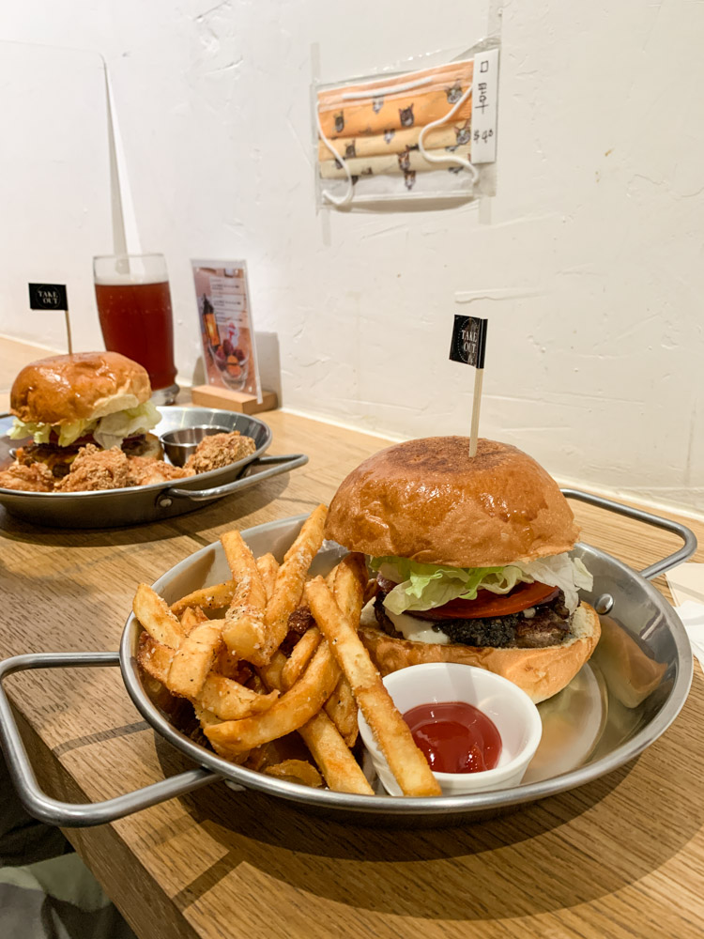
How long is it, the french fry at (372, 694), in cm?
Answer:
8.8 cm or so.
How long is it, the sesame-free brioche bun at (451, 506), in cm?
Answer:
10.7 cm or so.
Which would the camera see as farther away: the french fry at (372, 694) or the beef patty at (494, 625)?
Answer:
It would be the beef patty.
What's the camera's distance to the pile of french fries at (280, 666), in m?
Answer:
Depth: 0.374 m.
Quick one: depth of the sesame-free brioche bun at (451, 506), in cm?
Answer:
Approximately 41.1 cm.
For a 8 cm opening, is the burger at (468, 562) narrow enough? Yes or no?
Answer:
No.
